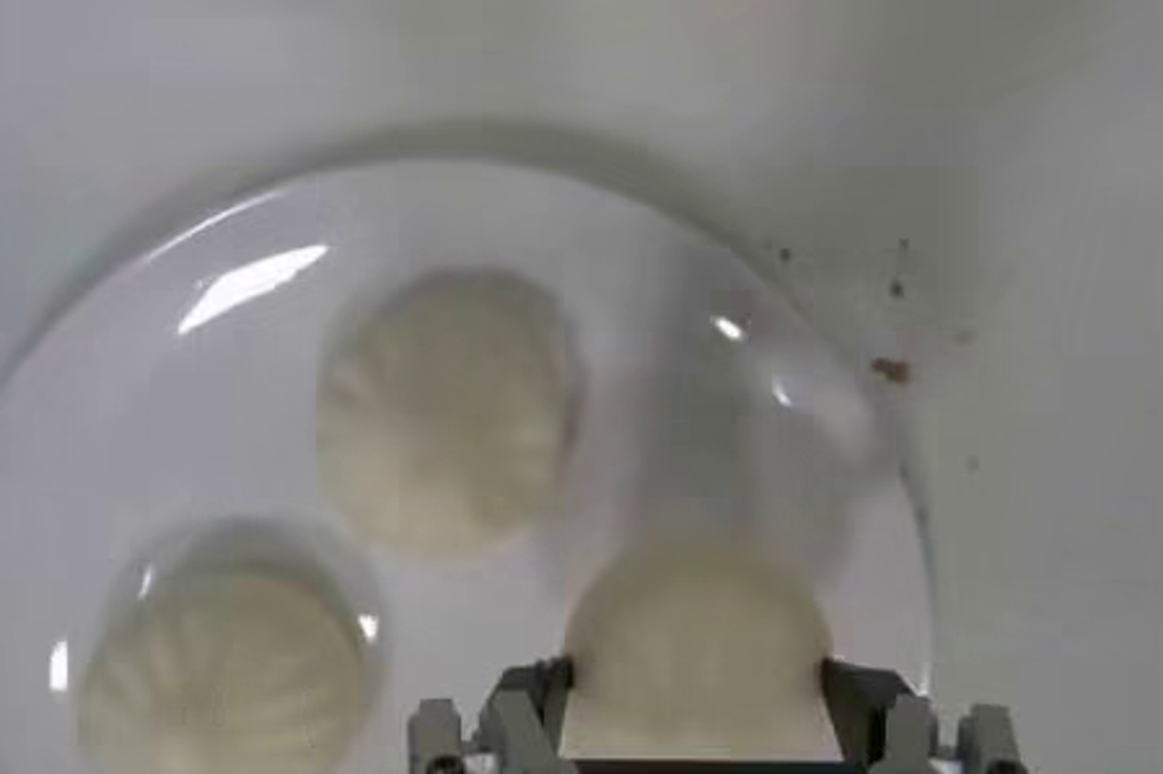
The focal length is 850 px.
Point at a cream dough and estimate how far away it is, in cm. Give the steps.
Pixel: (444, 394)
Endpoints: (440, 280), (440, 552)
Size in the image = 552 − 280 = 272 px
Real size ≈ 8.9 cm
Depth = focal length × real size ÷ size in the image = 850 × 8.9 ÷ 272 = 27.8 cm
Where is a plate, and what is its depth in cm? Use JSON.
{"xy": [143, 451], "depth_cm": 26.7}
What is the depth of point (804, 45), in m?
0.308
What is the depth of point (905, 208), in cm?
31.6
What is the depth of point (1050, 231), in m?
0.325
